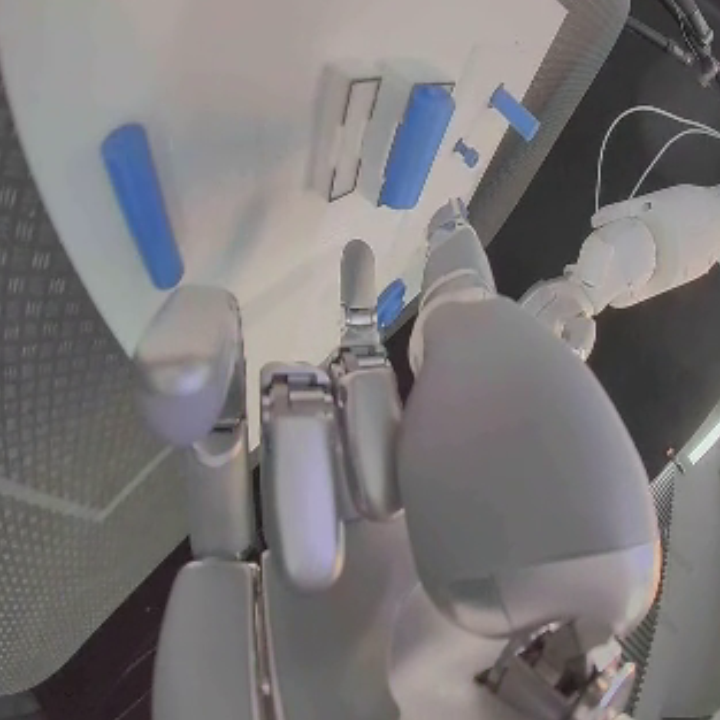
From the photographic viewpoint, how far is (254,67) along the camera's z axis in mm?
87

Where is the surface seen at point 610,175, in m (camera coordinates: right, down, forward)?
(0.576, -0.345, 0.509)

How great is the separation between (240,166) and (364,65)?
0.219 ft

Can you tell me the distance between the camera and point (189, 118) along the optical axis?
8.4 centimetres

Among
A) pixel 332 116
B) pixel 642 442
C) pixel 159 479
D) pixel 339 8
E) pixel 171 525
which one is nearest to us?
pixel 339 8

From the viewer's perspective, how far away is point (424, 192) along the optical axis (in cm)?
25.0

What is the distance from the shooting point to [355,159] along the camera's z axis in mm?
143

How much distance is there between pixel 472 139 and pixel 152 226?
10.28 inches

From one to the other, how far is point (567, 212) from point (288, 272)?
0.769m

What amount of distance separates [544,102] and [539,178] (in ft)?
1.328

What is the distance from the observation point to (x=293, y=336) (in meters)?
0.256

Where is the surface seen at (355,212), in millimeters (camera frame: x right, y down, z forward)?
(-5, -79, 201)

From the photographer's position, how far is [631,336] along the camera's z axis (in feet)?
2.484

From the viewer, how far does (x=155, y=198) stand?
0.267 ft

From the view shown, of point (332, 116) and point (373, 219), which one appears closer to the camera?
point (332, 116)

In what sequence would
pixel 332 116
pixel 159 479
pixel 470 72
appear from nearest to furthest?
1. pixel 332 116
2. pixel 470 72
3. pixel 159 479

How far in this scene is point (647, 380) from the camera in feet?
2.471

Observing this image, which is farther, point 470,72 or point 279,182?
point 470,72

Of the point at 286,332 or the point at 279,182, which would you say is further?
the point at 286,332

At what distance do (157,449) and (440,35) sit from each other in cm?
28.7

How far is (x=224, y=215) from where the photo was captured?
0.408ft

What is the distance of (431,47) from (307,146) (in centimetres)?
8.4

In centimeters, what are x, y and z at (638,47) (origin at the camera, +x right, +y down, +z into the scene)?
(56.0, -53.2, 33.0)
